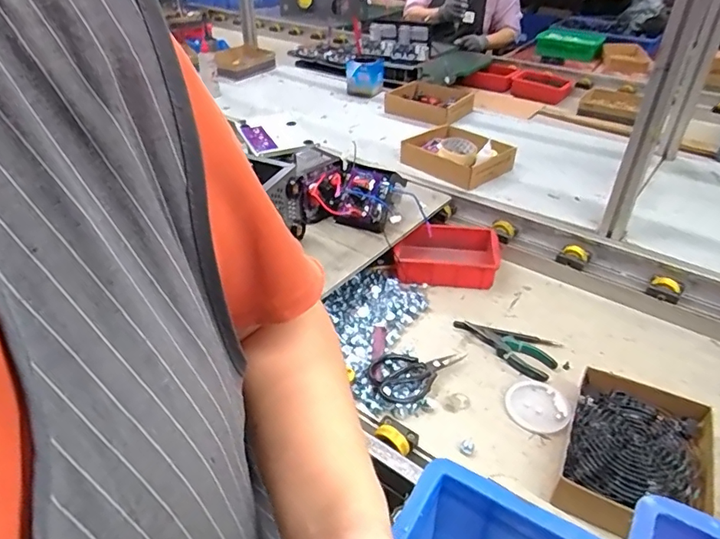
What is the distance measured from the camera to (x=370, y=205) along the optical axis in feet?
3.164

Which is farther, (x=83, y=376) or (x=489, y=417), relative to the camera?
(x=489, y=417)

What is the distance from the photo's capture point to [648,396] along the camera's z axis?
70.8cm

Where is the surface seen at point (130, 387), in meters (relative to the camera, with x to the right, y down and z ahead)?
(-0.083, 0.043, 0.184)

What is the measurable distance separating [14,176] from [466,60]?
2091 mm

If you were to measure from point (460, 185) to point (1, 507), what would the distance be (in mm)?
1043

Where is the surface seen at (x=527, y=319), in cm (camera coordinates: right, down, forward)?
(30.0, 9.0, 90.7)

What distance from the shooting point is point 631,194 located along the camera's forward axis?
0.914 m

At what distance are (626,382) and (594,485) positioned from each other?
0.180 m

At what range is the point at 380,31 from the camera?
1.760m

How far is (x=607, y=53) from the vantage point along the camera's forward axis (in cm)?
207.8

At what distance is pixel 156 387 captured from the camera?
7.58 inches

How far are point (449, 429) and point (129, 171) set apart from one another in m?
0.620

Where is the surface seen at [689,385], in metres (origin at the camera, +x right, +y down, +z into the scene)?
(0.506, 0.178, 0.776)

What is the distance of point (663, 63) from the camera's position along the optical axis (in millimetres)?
789

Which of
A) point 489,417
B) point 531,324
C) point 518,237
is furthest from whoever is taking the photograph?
point 518,237

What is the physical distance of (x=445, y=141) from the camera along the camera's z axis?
122.2 cm

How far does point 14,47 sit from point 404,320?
766mm

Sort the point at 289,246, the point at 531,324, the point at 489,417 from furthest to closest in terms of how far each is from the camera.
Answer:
the point at 531,324, the point at 489,417, the point at 289,246

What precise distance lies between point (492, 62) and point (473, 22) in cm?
30.9

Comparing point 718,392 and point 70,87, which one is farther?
point 718,392

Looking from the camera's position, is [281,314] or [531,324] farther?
[531,324]

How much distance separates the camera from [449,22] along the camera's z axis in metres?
2.152
